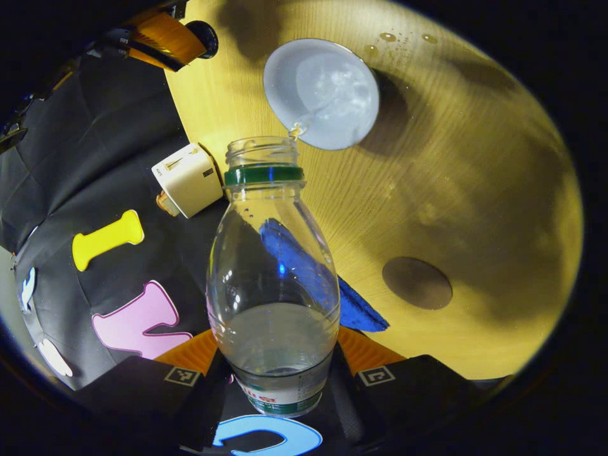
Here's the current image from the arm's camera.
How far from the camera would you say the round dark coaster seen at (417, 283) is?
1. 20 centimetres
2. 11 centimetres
1.
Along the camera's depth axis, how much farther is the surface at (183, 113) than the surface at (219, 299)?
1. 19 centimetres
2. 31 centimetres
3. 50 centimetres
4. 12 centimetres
2.
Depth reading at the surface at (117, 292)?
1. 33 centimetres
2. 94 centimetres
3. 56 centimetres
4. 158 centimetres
1.
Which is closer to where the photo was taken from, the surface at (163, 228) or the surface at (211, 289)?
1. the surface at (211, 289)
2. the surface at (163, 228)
1.
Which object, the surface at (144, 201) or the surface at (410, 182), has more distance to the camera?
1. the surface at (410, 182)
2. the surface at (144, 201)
2.
